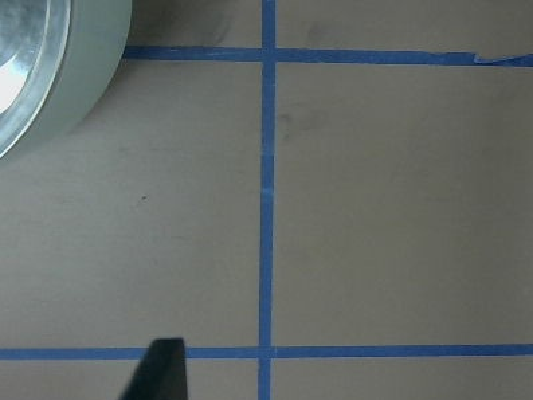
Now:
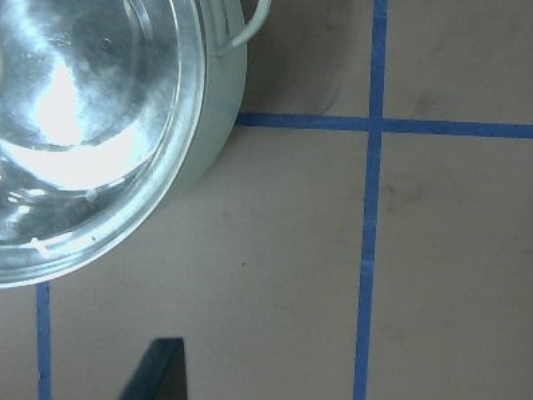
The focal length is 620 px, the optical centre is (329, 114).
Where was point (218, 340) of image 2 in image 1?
[122, 273]
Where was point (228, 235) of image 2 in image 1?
[127, 169]
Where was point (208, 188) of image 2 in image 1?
[104, 123]
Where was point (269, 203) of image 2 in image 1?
[166, 136]
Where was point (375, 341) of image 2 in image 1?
[277, 266]
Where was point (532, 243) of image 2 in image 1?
[423, 165]
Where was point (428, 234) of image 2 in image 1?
[325, 160]
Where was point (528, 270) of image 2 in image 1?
[420, 191]
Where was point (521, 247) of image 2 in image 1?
[413, 170]
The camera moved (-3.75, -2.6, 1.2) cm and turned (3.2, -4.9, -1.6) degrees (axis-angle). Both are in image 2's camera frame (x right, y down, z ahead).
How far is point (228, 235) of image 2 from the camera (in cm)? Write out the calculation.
In image 1: (127, 169)
Lens distortion: small
With the camera's turn undone = (127, 169) rotated by (-3.2, 4.9, 1.6) degrees = (181, 198)
Shift in x = 181 - 228 = -47 px
Pixels from centre = 181 - 329 = -148 px
Depth = (focal length * move right - pixels from centre * move ahead) / shift = (620 * (-3.75) - (-148) * 1.2) / (-47) = (-2325 - (-177.6)) / (-47) = -2147.4 / (-47) = 45.7 cm
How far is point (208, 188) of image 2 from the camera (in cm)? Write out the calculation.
In image 1: (104, 123)
Lens distortion: small
With the camera's turn undone = (104, 123) rotated by (-3.2, 4.9, 1.6) degrees = (161, 152)
Shift in x = 161 - 208 = -47 px
Pixels from centre = 161 - 329 = -168 px
Depth = (focal length * move right - pixels from centre * move ahead) / shift = (620 * (-3.75) - (-168) * 1.2) / (-47) = (-2325 - (-201.6)) / (-47) = -2123.4 / (-47) = 45.2 cm
